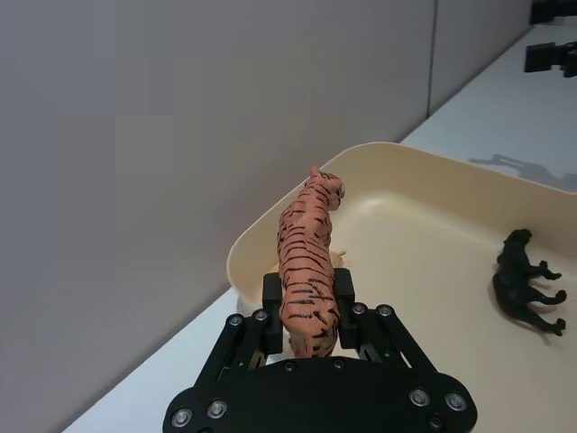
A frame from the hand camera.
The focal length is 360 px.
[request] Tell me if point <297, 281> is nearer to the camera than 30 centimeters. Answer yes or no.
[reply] Yes.
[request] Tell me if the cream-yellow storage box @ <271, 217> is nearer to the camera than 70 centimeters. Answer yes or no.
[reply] Yes.
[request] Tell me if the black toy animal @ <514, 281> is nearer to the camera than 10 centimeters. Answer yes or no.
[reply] No.
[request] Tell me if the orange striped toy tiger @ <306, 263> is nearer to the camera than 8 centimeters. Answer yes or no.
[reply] No.
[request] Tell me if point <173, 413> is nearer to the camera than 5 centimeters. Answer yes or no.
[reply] No.
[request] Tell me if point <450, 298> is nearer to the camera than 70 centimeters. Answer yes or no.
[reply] Yes.
